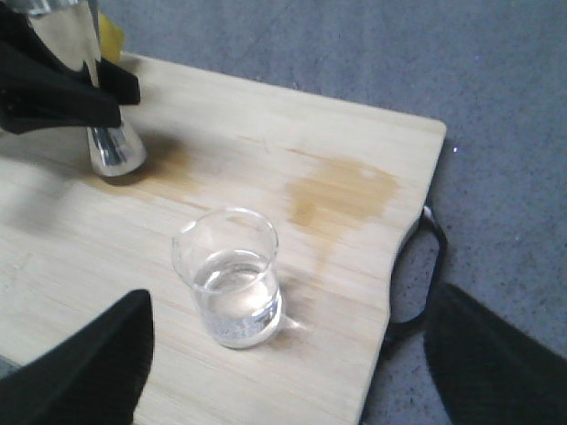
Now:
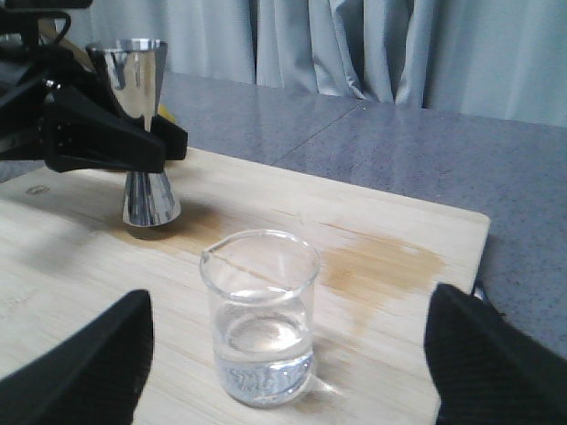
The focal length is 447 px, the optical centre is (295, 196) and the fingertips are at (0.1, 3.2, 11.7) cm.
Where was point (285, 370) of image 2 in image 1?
[259, 318]
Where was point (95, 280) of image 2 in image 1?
[81, 237]
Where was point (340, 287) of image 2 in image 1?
[304, 222]
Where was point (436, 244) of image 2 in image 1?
[392, 163]
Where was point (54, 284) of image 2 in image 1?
[44, 245]
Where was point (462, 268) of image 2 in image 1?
[415, 190]
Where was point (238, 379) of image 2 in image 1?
[220, 330]
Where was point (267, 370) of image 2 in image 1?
[243, 324]
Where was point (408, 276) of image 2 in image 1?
[366, 203]
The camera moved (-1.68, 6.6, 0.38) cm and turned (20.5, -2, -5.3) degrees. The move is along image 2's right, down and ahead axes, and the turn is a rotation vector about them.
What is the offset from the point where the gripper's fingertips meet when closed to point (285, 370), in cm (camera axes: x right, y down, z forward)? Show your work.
Match in image 1: (259, 318)
Lens distortion: small
Corrected for the turn = (259, 318) rotated by (-20.5, 2, 5.3) degrees = (248, 513)
Shift in y = 513 − 370 = 143 px
Pixels from centre = 513 − 196 = 317 px
Depth = (focal length × move down − pixels from centre × move ahead) / shift = (447 × 6.6 − 317 × 0.38) / 143 = (2950.2 − 120.46) / 143 = 2829.74 / 143 = 19.8 cm
Right of the camera = (x − centre x) × depth / focal length = (285 − 295) × 19.8 / 447 = -0.4 cm
Down from the camera = (y − centre y) × depth / focal length = (370 − 196) × 19.8 / 447 = 7.7 cm
From the fingertips = (right, down, depth) − fingertips = (-0.4, 7.7, 19.8) − (0.1, 3.2, 11.7) = (-0.5, 4.5, 8.1) cm
Would closing now pinch that exact spot? no
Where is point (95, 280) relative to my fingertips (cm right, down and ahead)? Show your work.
Match in image 1: (81, 237)
Lens distortion: small
Corrected for the turn = (81, 237) rotated by (-20.5, 2, 5.3) degrees = (70, 387)
Shift in y = 387 − 280 = 107 px
Pixels from centre = 387 − 196 = 191 px
Depth = (focal length × move down − pixels from centre × move ahead) / shift = (447 × 6.6 − 191 × 0.38) / 107 = (2950.2 − 72.58) / 107 = 2877.62 / 107 = 26.9 cm
Right of the camera = (x − centre x) × depth / focal length = (95 − 295) × 26.9 / 447 = -12.0 cm
Down from the camera = (y − centre y) × depth / focal length = (280 − 196) × 26.9 / 447 = 5.1 cm
From the fingertips = (right, down, depth) − fingertips = (-12.0, 5.1, 26.9) − (0.1, 3.2, 11.7) = (-12.1, 1.9, 15.2) cm
Would closing now pinch that exact spot? no
